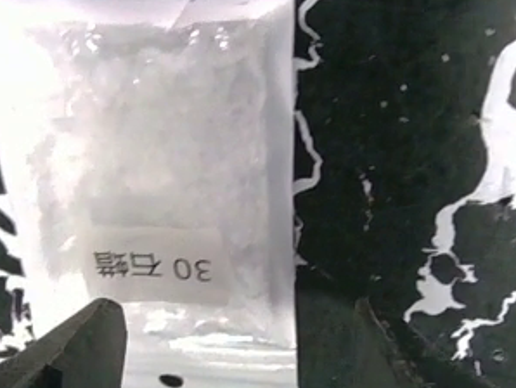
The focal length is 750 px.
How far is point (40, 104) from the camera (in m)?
0.14
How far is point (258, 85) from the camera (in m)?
0.13
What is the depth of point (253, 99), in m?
0.13
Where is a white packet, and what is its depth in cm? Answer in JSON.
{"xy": [132, 85], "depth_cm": 13.5}
